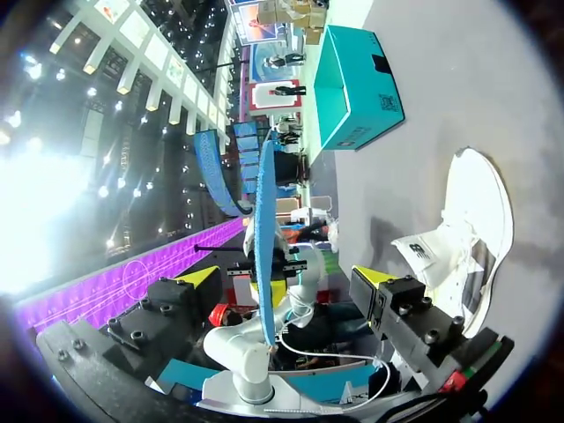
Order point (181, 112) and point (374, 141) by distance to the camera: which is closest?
Point (374, 141).

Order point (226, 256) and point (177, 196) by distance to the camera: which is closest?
Point (177, 196).

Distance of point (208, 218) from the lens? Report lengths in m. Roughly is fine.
8.1 metres.

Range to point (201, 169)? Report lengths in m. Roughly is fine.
7.4 metres.

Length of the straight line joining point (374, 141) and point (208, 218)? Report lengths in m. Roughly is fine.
8.5 metres.

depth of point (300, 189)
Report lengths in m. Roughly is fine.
7.8 metres.

